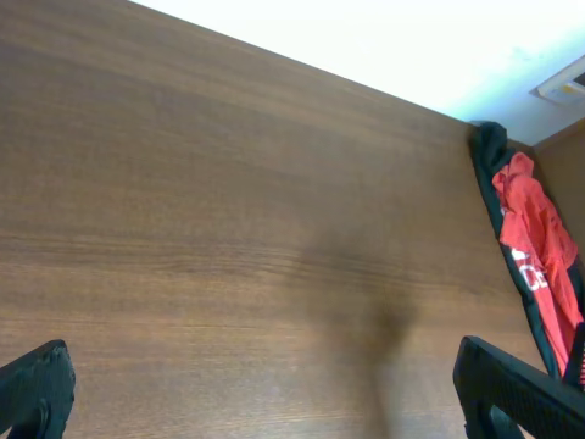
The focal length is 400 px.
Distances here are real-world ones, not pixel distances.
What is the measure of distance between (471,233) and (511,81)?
13.43 inches

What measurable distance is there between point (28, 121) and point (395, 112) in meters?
0.652

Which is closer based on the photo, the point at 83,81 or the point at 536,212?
the point at 83,81

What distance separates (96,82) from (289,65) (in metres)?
0.341

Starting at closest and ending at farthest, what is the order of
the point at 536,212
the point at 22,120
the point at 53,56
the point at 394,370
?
the point at 22,120
the point at 53,56
the point at 394,370
the point at 536,212

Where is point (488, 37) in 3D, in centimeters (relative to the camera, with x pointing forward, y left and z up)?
(73.7, -35.4, 33.1)

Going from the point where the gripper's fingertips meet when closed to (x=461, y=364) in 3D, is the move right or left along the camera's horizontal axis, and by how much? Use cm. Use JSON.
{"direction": "right", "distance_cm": 4.7}

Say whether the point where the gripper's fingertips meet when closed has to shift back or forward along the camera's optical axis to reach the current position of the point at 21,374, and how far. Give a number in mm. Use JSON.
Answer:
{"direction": "back", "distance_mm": 22}

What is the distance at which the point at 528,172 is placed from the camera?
0.937 meters

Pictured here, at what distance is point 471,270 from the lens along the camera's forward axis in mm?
736

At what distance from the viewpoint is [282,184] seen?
589mm

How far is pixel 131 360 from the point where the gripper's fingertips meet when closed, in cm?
35.1

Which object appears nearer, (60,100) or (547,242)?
(60,100)

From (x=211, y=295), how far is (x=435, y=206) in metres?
0.485

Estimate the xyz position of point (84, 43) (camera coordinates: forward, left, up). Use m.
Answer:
(0.511, 0.279, 0.237)

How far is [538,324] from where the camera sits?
2.481ft

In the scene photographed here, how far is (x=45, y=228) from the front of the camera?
397mm

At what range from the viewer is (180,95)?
55.8 centimetres

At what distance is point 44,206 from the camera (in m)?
0.404

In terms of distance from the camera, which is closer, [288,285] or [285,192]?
[288,285]

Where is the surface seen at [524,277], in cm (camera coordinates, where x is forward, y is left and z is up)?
(79.1, -44.8, -11.2)

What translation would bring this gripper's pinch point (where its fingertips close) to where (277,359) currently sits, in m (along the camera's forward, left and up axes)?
(0.378, 0.012, -0.133)

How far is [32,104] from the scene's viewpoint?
44.1cm

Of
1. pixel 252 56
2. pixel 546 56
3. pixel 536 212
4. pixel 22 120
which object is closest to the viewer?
pixel 22 120

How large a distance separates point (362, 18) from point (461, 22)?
177 millimetres

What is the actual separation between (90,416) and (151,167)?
0.283 metres

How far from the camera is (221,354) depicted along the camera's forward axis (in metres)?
0.440
